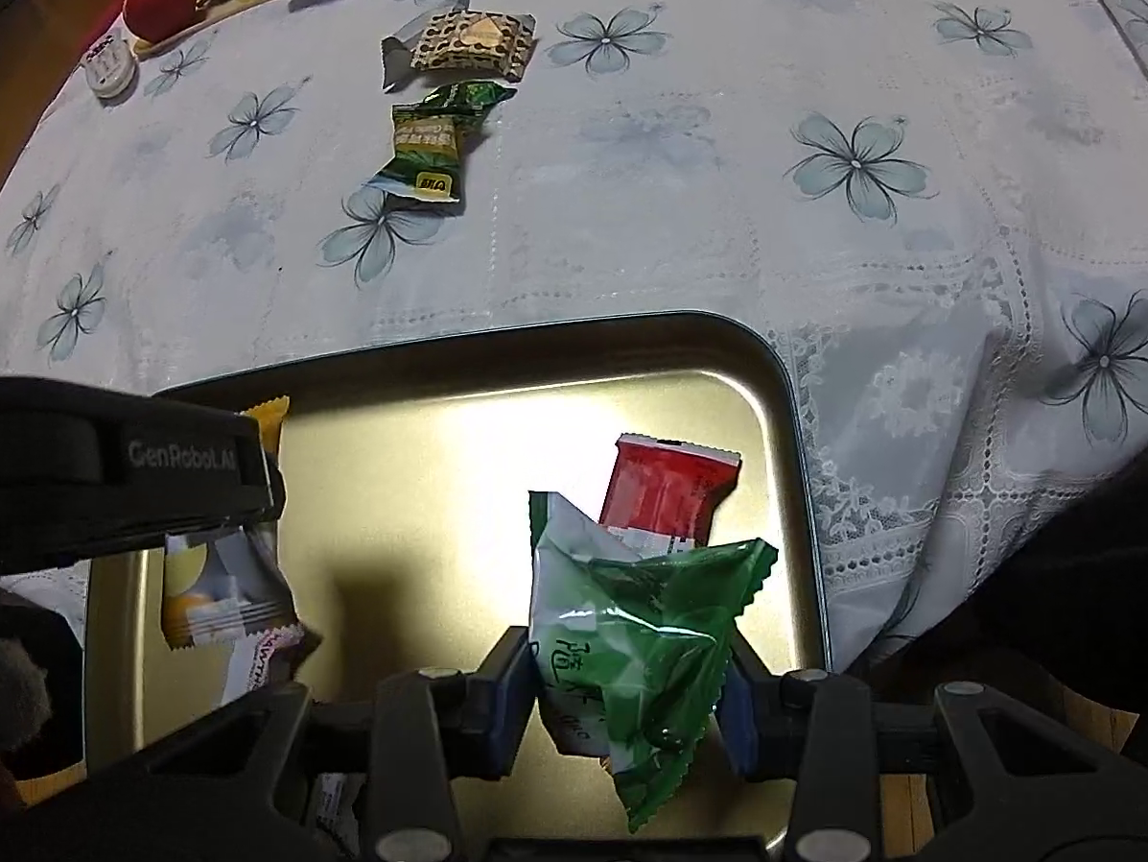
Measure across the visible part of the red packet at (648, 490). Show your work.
True size ≈ 4.2 cm
Opposite edges: (609, 481), (717, 508)
Apparent size = √((717 − 609)² + (508 − 481)²) = 111 px
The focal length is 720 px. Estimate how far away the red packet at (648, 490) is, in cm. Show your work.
Depth = focal length × true size / apparent size = 720 × 4.2 / 111 = 27.2 cm
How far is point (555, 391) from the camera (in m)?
0.29
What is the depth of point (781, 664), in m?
0.24
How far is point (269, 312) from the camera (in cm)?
33.5
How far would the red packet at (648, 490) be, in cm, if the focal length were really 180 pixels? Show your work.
Depth = focal length × true size / apparent size = 180 × 4.2 / 111 = 6.8 cm
